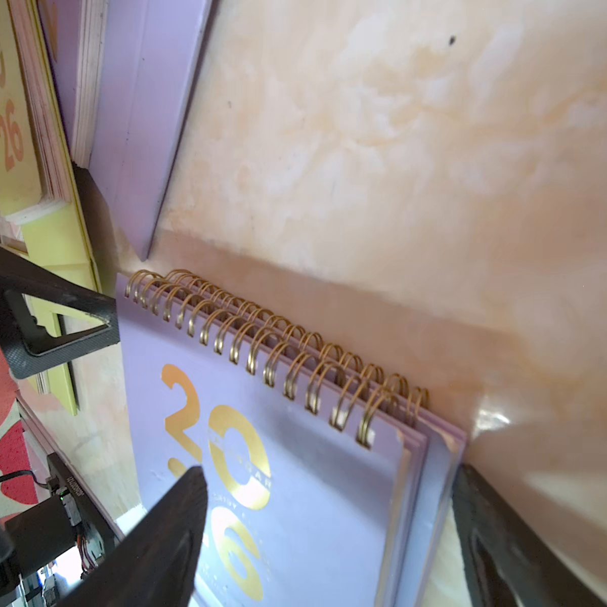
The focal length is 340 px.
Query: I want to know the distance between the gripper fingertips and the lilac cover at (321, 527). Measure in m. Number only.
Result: 0.014
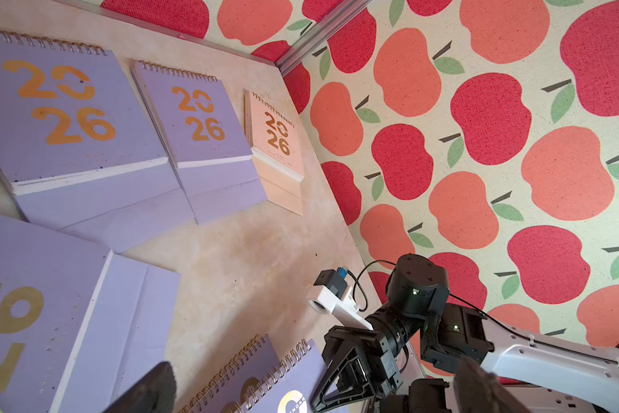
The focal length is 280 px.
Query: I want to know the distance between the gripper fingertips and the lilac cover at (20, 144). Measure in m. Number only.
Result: 0.303
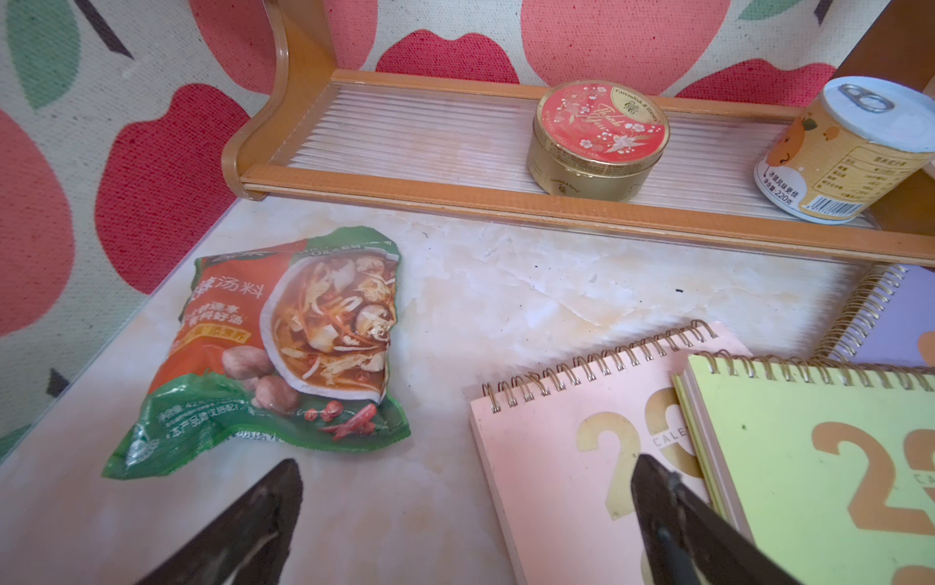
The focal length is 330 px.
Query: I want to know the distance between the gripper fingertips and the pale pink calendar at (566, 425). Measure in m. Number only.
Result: 0.082
